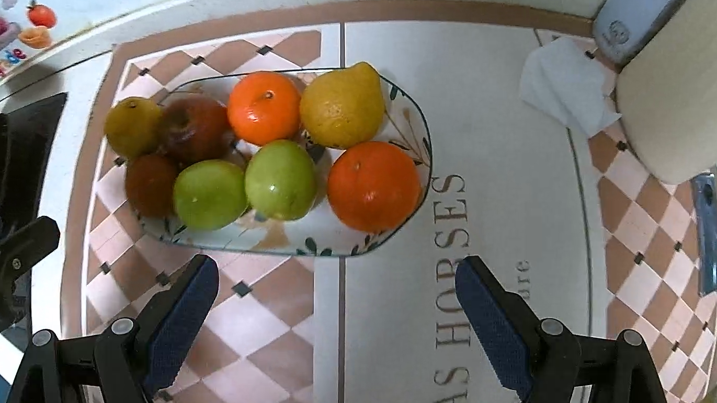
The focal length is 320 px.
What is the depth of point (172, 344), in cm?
7.0
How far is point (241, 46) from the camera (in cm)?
33.2
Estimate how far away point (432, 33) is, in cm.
30.9
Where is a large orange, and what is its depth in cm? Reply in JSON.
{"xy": [373, 185], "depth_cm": 20.3}
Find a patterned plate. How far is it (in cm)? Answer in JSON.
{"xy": [411, 112], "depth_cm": 25.2}
